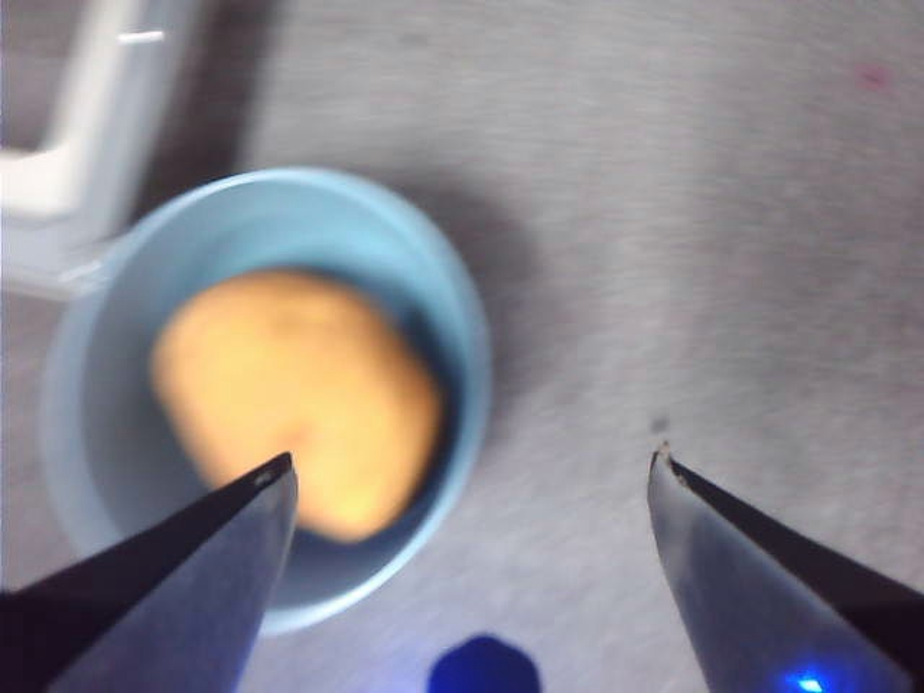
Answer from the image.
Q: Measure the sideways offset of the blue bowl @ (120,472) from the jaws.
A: 10.5 cm to the left
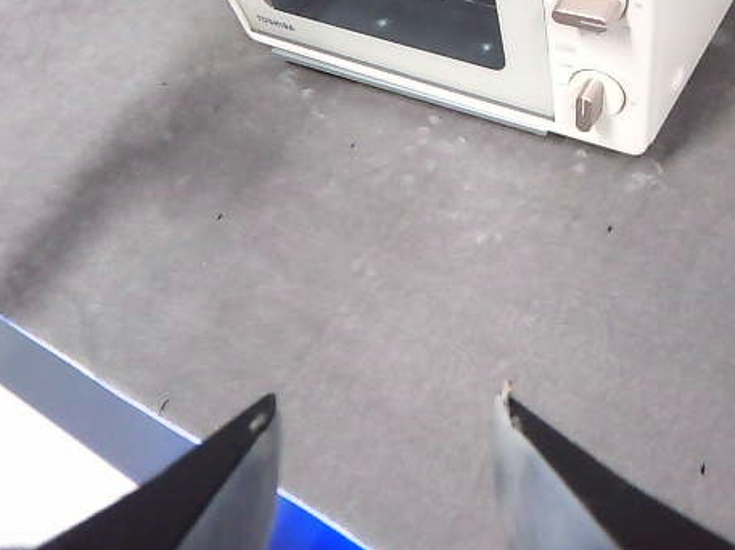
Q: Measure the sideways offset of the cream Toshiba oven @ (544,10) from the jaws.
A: 9.0 cm to the right
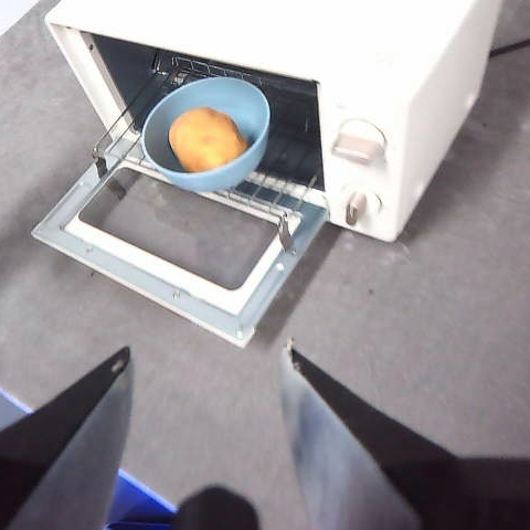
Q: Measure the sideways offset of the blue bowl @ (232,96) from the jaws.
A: 2.4 cm to the right
